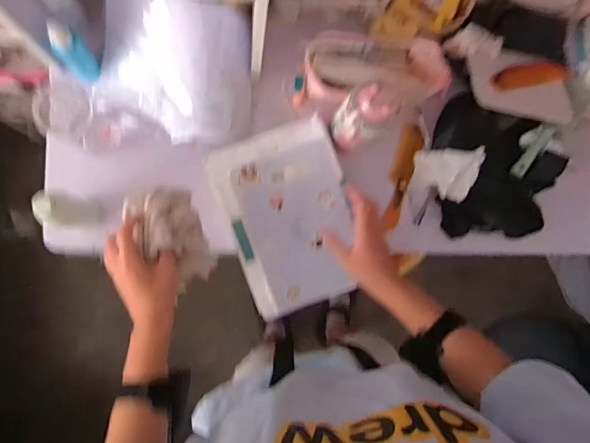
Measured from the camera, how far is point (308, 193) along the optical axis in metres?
0.733

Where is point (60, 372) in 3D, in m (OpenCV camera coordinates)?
(-0.756, 0.487, 1.426)

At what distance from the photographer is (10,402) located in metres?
1.320

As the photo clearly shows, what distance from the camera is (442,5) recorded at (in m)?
0.761

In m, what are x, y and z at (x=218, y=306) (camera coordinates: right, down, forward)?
(-0.223, 0.249, 1.288)

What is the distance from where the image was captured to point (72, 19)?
0.689 meters

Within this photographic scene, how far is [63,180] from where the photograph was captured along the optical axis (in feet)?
2.473

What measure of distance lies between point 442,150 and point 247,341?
82.1cm

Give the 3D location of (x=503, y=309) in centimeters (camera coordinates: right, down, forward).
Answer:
(71.0, 29.7, 150.1)

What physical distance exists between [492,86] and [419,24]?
16.6cm

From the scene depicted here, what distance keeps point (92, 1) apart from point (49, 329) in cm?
108.0

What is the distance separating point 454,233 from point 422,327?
1.095ft

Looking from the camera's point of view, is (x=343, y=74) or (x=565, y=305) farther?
(x=565, y=305)

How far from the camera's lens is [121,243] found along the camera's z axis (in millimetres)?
527

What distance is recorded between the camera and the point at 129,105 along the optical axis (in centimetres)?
75.1

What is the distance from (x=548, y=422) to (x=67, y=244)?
0.724 meters

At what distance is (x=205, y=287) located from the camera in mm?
1284

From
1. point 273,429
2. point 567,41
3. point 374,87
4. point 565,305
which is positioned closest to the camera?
point 273,429

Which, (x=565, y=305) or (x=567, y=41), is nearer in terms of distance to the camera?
(x=567, y=41)

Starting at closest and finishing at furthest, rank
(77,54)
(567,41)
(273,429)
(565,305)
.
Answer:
(273,429), (77,54), (567,41), (565,305)

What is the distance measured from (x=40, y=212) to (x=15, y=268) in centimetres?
87.6

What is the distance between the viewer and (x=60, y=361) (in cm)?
142.2

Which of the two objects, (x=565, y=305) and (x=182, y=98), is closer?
(x=182, y=98)
